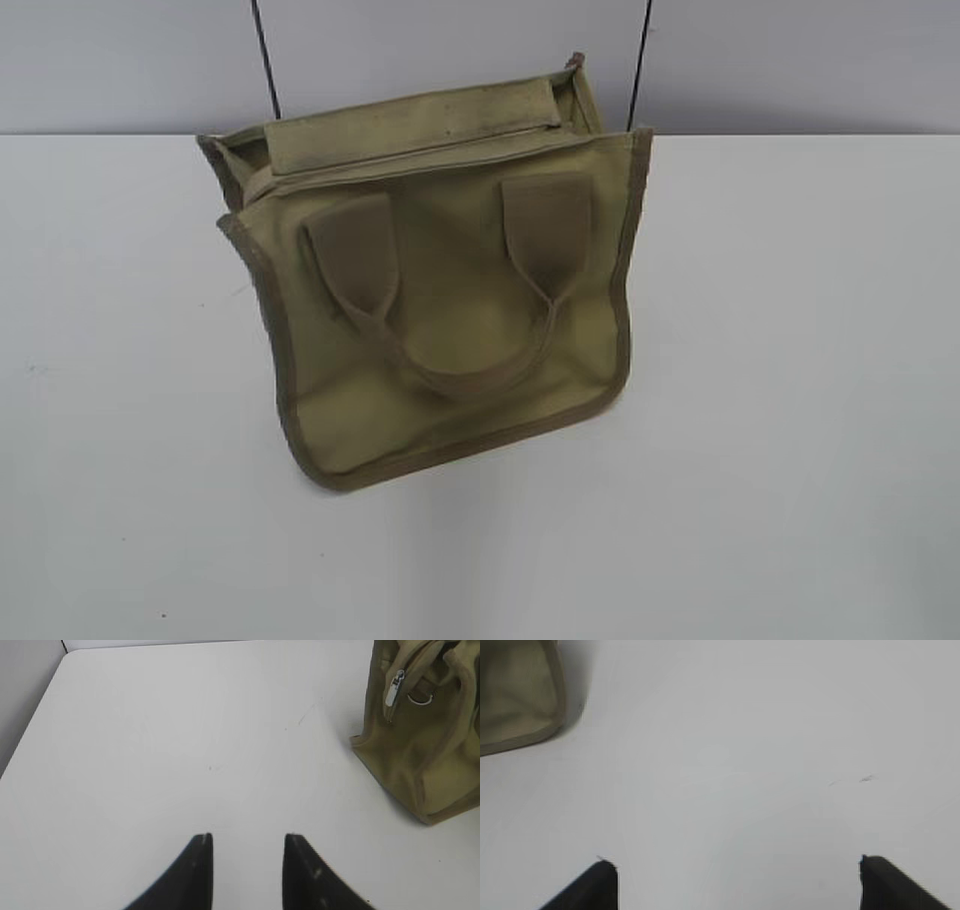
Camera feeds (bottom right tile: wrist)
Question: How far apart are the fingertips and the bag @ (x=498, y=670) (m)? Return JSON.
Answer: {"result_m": 0.402}

